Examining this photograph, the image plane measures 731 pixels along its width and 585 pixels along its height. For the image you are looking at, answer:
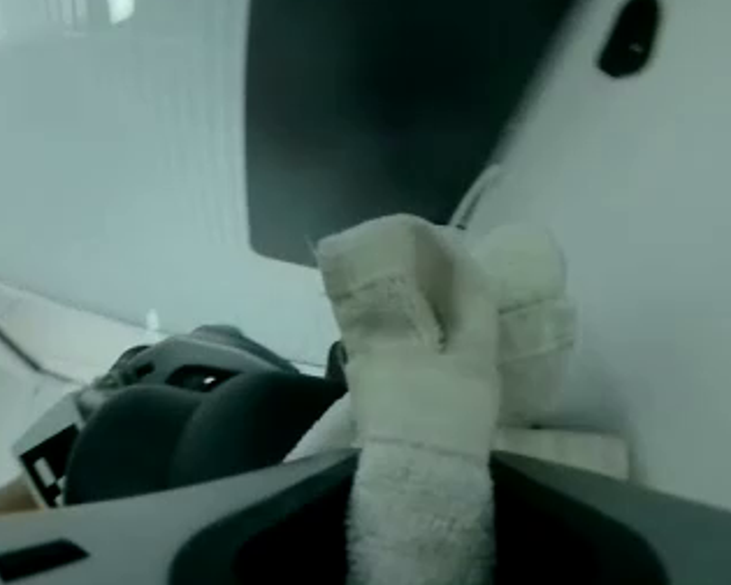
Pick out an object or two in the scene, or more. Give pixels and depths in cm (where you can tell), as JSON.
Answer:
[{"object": "kettle", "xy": [175, 430]}, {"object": "cloth", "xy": [416, 358], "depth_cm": 9.8}]

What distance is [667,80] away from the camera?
0.385 feet

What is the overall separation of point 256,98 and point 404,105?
5.41 inches

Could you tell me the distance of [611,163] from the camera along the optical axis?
0.158m

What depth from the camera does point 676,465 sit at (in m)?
0.093

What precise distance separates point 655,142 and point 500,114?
0.580 feet

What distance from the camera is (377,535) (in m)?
0.084

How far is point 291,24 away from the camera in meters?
0.240

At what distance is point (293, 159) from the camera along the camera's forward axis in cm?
34.8

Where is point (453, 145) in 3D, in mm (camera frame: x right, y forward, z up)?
(82, 311, 142)

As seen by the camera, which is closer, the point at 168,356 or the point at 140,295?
the point at 168,356

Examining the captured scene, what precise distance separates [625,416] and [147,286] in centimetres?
76.8

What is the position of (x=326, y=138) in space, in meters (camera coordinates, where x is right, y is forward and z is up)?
(-0.041, 0.323, 0.148)

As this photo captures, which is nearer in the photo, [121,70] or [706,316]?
[706,316]

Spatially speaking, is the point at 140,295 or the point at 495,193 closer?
the point at 495,193

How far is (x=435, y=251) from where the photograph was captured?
101 mm

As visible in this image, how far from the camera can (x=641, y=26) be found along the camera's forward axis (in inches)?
5.21

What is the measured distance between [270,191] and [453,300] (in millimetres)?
335
